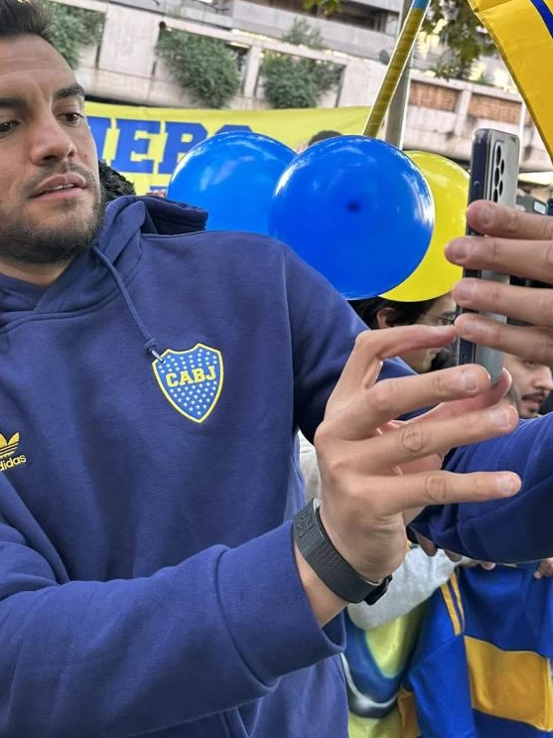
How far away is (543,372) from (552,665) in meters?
0.85

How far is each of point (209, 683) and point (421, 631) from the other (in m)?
1.74

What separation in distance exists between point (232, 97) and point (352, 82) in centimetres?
476

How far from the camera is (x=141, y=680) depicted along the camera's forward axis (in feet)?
3.57

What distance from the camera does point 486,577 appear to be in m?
2.78

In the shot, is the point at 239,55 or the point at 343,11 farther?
the point at 343,11

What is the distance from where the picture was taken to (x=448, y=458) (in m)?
1.51

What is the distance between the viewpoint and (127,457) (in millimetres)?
1411

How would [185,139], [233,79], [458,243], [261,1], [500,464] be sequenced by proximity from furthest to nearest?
[261,1] → [233,79] → [185,139] → [500,464] → [458,243]

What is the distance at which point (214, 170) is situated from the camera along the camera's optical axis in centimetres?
274

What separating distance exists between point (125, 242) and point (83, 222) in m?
0.09

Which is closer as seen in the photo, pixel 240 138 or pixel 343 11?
pixel 240 138

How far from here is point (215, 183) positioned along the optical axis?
8.94ft

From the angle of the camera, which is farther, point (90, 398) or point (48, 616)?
point (90, 398)

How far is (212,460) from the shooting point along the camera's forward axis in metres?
1.45

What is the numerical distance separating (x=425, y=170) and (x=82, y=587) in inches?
85.4

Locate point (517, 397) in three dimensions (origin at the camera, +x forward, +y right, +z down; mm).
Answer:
(2890, 712, 80)

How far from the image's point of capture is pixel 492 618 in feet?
9.16

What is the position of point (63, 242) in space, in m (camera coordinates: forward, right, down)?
(1.54, -0.36, -0.21)

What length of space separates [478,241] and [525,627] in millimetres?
2061

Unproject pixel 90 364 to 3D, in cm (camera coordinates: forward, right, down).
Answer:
(146, -29, -1)

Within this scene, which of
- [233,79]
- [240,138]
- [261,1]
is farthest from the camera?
[261,1]

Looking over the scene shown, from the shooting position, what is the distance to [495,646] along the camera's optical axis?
2.79 m
